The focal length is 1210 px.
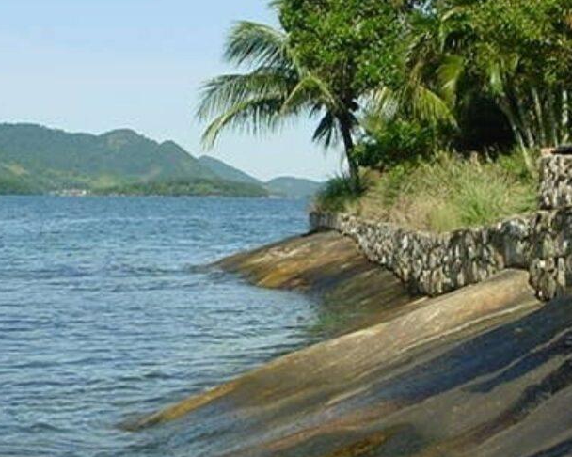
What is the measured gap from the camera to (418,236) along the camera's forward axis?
21704 mm

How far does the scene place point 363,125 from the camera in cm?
3482

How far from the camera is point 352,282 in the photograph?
25907 millimetres

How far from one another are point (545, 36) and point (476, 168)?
17.6ft

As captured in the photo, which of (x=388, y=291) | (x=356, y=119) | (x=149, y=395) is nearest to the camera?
(x=149, y=395)

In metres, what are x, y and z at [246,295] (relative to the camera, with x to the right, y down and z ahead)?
(-0.94, 1.58, 28.42)

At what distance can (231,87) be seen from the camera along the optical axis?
3744cm

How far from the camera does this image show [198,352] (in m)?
20.2

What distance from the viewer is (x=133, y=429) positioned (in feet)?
45.4

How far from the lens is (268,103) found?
122ft

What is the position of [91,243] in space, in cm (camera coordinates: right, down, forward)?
(-942, 71, 5886)

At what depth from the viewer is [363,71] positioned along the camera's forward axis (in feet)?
107

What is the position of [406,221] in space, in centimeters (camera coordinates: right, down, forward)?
(247, -14, 2479)

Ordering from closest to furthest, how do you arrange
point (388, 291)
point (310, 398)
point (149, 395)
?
point (310, 398) → point (149, 395) → point (388, 291)

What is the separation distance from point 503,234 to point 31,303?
1681 cm

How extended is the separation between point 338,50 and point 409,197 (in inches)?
316

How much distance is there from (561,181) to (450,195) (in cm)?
944

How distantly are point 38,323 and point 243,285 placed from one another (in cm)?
702

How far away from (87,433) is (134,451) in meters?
1.40

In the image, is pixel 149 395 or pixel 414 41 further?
pixel 414 41

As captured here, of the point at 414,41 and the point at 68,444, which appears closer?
the point at 68,444

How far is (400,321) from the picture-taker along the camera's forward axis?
13.8 metres
